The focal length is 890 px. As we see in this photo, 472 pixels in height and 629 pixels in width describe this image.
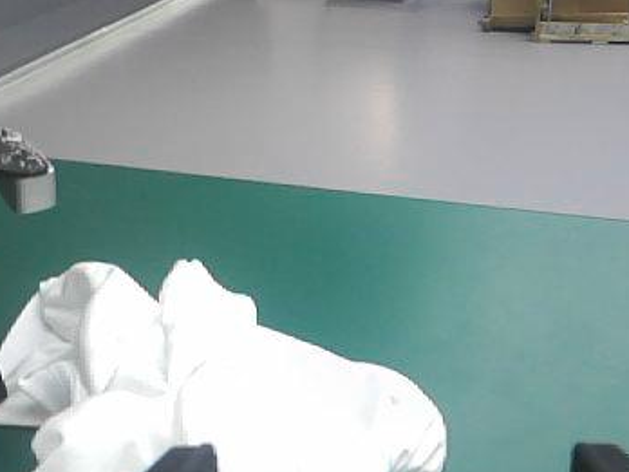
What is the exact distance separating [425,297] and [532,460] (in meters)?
0.188

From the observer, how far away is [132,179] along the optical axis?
856mm

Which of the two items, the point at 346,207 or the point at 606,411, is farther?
the point at 346,207

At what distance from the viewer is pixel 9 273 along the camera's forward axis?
688 millimetres

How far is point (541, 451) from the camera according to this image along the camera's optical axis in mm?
484

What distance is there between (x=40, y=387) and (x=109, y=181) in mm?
362

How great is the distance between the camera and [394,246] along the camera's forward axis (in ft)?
2.373

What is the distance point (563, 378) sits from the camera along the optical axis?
547 mm

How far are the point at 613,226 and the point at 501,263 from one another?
13.0 cm

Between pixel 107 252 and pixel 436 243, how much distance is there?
0.863 ft

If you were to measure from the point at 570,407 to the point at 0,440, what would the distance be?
325 mm

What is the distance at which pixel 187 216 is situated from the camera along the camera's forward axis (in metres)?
0.782

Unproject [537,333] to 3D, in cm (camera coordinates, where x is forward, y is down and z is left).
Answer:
(59.9, 6.7, -15.2)

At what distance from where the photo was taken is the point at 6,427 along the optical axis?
0.517 m

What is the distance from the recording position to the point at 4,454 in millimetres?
495

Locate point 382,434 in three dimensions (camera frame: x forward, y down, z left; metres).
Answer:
(0.473, 0.107, -0.036)

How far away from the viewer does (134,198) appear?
820mm

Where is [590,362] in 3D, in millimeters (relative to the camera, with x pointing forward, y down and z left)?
(563, 82, -178)

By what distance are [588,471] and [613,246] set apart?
648 millimetres
